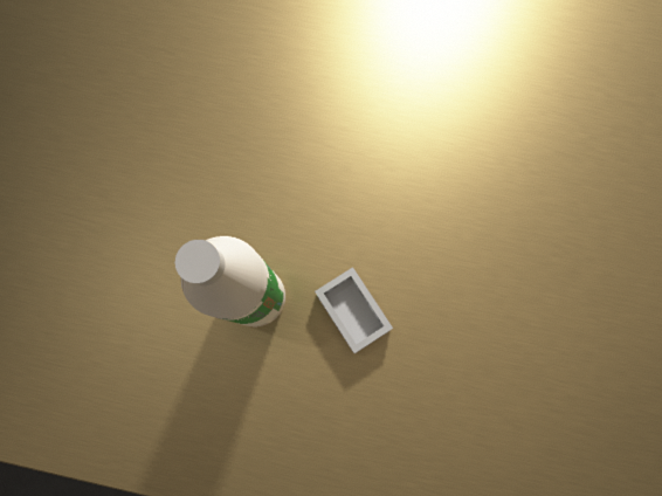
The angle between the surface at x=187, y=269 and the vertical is 90°.
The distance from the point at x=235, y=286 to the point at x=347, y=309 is 172 mm.
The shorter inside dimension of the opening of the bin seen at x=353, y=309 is 35 mm.
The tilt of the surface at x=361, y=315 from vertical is 90°.
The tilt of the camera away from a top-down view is 14°.
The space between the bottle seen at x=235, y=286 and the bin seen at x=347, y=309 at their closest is 34 mm.
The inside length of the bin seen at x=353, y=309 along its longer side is 64 mm.
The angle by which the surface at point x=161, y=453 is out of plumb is 90°.
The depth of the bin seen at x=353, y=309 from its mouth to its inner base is 16 mm.
